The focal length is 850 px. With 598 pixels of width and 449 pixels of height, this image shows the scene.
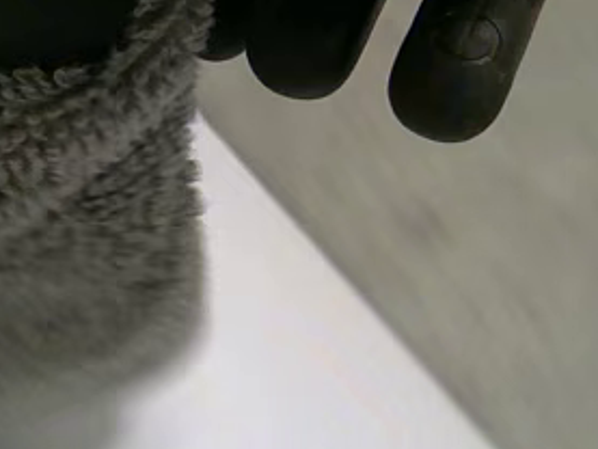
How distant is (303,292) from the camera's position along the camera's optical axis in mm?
589

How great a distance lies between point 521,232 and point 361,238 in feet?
0.367

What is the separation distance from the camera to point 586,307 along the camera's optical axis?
24.15 inches

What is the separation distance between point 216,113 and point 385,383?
24.0cm

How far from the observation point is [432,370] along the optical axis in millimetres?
647

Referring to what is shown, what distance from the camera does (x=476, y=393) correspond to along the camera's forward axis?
0.644m

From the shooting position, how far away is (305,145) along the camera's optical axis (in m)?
0.656

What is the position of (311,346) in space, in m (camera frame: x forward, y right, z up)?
(0.558, 0.006, -0.076)

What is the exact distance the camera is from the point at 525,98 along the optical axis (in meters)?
0.606

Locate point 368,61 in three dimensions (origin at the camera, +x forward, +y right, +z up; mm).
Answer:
(633, 50, 121)

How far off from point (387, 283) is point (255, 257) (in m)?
0.123

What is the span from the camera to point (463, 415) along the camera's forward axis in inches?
24.69

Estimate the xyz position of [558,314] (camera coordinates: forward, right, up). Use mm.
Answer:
(620, 174, -59)

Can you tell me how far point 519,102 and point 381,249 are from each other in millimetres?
144

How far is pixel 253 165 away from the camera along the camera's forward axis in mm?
671

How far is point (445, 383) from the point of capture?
0.646m

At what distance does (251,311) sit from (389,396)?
11.5 cm
